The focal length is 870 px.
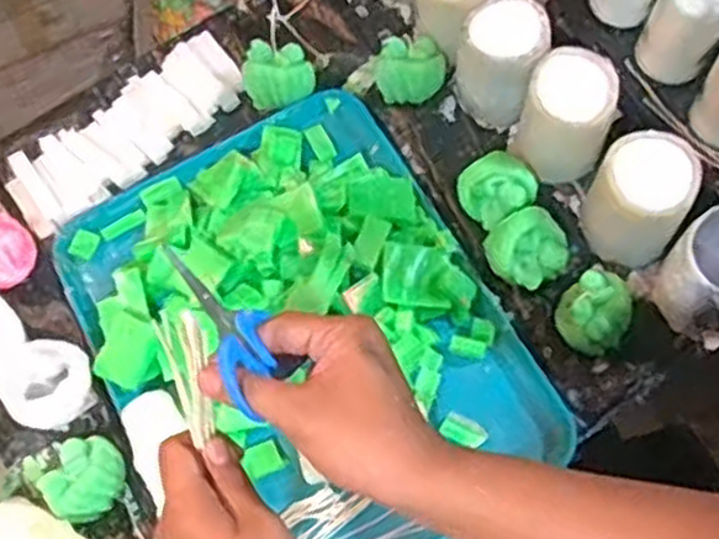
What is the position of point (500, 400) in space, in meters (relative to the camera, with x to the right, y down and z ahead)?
(0.126, 0.117, 0.778)

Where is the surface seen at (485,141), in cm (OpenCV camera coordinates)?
(12.6, -12.8, 86.1)

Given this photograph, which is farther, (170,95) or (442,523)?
(170,95)

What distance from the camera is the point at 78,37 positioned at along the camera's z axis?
1.48m

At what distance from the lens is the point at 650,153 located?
28.53 inches

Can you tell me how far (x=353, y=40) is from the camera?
2.974ft

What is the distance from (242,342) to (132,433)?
33.3cm

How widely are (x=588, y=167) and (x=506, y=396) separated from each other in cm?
22.7

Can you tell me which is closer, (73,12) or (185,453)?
(185,453)

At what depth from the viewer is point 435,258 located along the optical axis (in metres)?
0.79

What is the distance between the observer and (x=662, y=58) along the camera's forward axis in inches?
30.74

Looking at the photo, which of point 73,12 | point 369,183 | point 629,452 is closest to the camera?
point 369,183

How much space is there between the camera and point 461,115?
0.86 meters

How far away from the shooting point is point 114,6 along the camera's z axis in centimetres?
147.1

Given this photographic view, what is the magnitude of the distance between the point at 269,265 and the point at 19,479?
295 millimetres

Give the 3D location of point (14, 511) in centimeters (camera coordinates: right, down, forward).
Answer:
(-28.6, 20.1, 72.6)

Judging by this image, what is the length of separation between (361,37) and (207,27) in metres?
0.17

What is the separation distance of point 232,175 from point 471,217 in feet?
0.76

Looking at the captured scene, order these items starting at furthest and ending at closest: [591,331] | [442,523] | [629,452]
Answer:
[629,452], [591,331], [442,523]

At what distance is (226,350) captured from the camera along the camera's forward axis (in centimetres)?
46.6

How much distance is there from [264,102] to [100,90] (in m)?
0.18

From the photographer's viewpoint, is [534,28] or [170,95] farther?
[170,95]

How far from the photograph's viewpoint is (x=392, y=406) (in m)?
0.46
